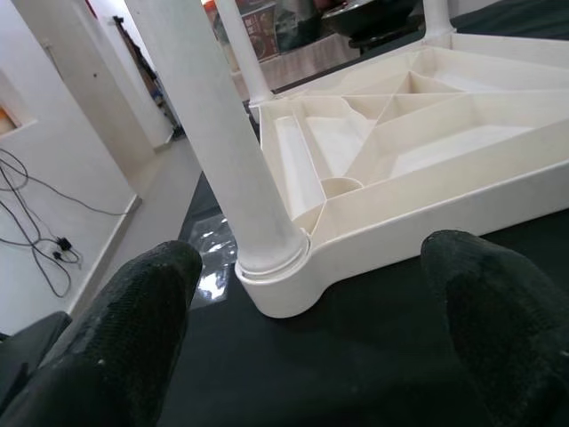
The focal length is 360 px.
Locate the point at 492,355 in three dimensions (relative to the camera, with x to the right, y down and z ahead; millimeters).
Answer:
(40, 28, 70)

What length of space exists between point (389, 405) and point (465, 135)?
26.8 centimetres

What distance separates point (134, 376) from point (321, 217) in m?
0.202

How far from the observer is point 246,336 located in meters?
0.273

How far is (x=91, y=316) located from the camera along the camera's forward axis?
66 mm

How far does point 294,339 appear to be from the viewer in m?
0.255

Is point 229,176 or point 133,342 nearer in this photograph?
point 133,342

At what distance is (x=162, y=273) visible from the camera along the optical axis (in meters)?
0.081

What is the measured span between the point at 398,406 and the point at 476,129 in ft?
0.906

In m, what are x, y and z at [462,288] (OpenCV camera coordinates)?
(0.038, 0.017, 0.079)

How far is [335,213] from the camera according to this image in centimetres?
26.5

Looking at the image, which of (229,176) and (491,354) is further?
(229,176)

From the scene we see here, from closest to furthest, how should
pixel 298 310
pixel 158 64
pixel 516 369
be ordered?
pixel 516 369 → pixel 158 64 → pixel 298 310

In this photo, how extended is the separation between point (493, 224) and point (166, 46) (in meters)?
0.224

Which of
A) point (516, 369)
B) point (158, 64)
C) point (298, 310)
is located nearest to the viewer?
point (516, 369)

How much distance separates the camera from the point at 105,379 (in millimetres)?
59

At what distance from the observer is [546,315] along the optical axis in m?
0.062

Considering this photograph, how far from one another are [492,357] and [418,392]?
0.150 meters

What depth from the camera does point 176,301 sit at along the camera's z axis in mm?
83

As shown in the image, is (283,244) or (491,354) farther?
(283,244)

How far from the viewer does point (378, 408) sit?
19.9 centimetres

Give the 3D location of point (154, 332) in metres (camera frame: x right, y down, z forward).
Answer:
(-0.026, 0.024, 0.072)

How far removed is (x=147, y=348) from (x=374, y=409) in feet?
0.562
